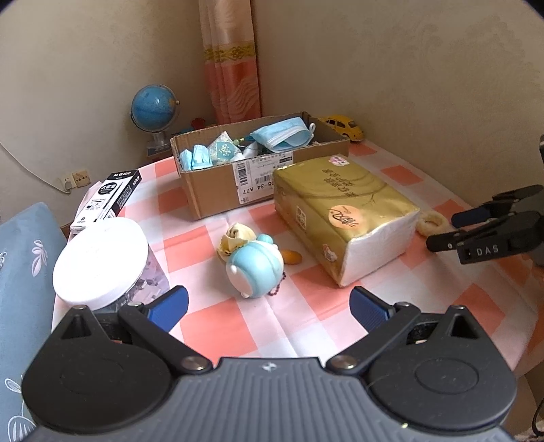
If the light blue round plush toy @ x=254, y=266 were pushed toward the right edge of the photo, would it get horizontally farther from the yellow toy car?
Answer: no
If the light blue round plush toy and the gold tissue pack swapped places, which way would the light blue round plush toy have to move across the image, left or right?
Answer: right
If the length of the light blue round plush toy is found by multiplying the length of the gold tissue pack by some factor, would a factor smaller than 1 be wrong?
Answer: no
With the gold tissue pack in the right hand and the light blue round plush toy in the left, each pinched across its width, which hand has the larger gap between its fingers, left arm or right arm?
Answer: right arm
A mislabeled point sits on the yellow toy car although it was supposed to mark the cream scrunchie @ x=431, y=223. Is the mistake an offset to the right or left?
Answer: left
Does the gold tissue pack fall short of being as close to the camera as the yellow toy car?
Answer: no
